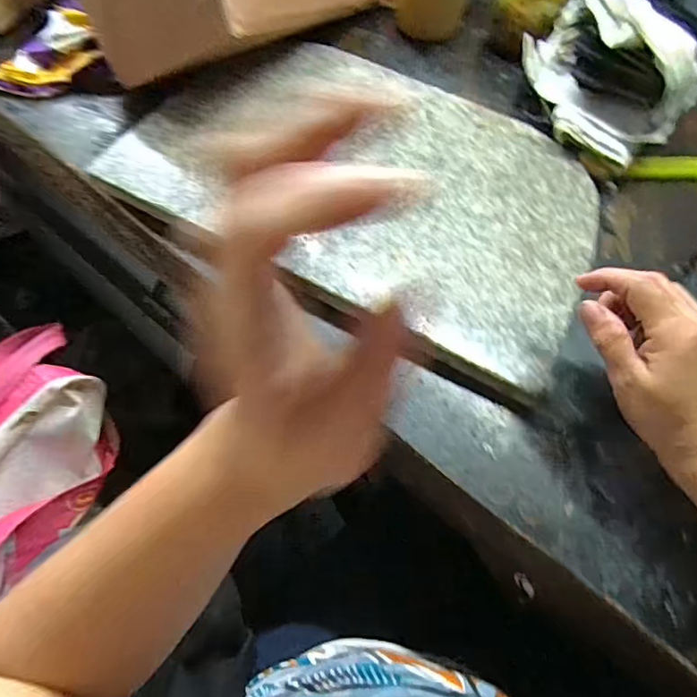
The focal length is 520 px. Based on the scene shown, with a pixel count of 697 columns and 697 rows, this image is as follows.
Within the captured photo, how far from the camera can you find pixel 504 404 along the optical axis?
375 millimetres

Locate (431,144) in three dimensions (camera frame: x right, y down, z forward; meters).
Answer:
(0.077, -0.190, 0.478)

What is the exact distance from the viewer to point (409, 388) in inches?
14.91

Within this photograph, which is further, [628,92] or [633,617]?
[628,92]

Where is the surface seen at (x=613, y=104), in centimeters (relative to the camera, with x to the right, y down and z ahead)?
(24.4, -22.5, 47.4)

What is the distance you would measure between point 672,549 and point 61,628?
0.354 meters

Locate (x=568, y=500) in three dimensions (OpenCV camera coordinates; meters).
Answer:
(0.146, 0.101, 0.345)

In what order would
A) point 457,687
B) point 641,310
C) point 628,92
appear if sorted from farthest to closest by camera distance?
point 628,92, point 457,687, point 641,310

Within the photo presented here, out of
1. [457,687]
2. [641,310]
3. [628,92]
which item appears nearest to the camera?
[641,310]

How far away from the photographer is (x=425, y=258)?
1.358 ft

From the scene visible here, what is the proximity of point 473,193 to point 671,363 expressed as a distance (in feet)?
0.738

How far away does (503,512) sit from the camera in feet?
1.116

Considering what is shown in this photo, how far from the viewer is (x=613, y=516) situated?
0.341m

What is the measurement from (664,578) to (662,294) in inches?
6.96

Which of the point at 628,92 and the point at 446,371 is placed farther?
the point at 628,92

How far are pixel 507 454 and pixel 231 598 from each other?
0.937ft

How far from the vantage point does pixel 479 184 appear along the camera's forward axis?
18.03 inches

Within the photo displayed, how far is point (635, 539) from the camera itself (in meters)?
0.336

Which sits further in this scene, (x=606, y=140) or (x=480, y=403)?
(x=606, y=140)

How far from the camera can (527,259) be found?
16.56 inches

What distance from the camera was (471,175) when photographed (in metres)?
0.462

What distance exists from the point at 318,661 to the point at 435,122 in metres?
0.484

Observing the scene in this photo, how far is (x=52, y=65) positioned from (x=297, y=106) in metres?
0.258
